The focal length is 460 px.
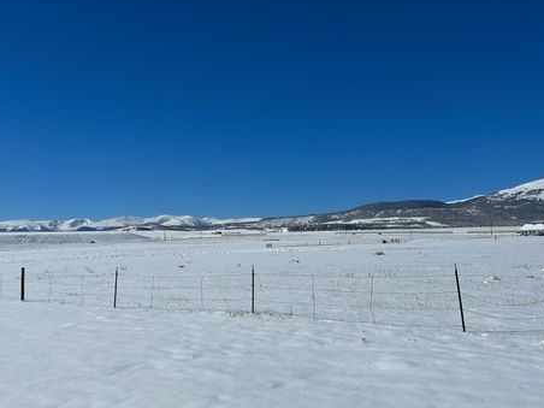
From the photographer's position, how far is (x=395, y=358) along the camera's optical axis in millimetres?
10487

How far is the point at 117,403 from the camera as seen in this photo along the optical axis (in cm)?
748

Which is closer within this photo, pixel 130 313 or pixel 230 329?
pixel 230 329

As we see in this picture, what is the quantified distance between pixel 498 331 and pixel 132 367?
10.8m

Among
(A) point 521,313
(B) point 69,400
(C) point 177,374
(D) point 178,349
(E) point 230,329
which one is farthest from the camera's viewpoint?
(A) point 521,313

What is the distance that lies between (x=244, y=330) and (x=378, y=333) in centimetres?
395

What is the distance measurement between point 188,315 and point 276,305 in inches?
185

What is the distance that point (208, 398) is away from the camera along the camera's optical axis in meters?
7.77

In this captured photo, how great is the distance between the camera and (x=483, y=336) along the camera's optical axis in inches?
512

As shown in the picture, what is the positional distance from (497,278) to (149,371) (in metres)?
23.9

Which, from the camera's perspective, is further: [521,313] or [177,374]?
[521,313]

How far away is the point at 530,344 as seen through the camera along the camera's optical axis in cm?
1186

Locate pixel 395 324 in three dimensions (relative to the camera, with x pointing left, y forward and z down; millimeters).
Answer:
(-4011, 15248, 3936)

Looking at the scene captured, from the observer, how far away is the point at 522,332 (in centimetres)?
1406

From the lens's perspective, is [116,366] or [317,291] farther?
[317,291]

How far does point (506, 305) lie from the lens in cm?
1924

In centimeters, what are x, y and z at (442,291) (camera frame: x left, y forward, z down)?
(-836, 2311, 433)

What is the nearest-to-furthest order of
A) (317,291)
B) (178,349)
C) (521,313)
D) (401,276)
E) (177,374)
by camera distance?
(177,374) < (178,349) < (521,313) < (317,291) < (401,276)

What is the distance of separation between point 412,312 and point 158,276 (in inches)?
848

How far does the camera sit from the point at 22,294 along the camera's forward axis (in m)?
22.1

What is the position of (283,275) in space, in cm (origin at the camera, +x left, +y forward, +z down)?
(-79, 3290, 510)

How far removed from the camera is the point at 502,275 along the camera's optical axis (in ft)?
98.9

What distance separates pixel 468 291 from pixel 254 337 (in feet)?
47.5
